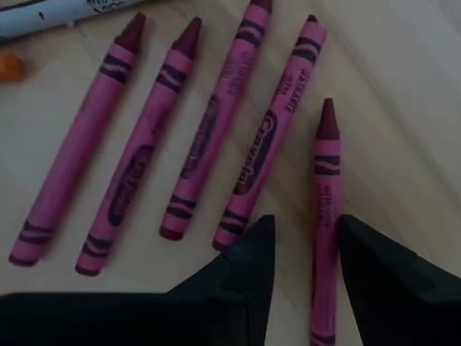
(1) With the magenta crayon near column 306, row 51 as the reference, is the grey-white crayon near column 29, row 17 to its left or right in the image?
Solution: Left.
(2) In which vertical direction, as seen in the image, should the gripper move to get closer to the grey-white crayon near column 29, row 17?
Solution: Up.
